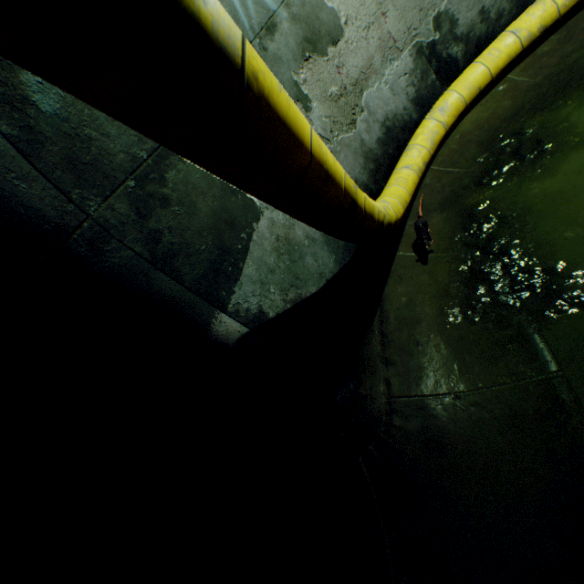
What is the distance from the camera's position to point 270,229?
9.37 ft

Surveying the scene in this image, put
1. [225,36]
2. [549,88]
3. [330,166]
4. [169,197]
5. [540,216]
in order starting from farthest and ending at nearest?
[549,88]
[540,216]
[169,197]
[330,166]
[225,36]

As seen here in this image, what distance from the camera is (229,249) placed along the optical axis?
2.34m

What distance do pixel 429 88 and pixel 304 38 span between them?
2.13 meters

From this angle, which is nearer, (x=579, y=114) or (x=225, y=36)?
(x=225, y=36)

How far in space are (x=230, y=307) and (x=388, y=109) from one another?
4049 millimetres

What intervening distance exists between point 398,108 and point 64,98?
14.2 feet

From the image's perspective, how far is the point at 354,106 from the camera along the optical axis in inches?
161

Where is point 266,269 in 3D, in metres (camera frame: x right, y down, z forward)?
(-0.22, -0.20, 2.59)

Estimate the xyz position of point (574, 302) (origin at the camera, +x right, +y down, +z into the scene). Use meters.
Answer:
(2.45, 0.09, 2.54)

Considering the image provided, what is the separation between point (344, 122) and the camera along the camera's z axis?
4.02 meters

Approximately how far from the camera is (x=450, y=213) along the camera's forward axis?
3.91 m

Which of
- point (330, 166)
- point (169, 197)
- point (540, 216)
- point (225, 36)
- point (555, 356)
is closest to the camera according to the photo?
point (225, 36)

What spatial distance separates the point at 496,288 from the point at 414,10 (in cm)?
394

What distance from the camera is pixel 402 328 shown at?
3.25 m

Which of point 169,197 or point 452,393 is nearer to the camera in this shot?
point 169,197

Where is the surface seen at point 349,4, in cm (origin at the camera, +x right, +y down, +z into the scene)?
(73, -365, 370)

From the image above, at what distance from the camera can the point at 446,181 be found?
4219mm

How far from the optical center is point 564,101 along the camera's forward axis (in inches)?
142

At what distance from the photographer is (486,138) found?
13.7 feet

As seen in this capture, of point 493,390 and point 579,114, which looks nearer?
point 493,390

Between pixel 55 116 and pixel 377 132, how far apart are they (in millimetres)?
4045

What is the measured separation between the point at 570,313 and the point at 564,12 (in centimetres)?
421
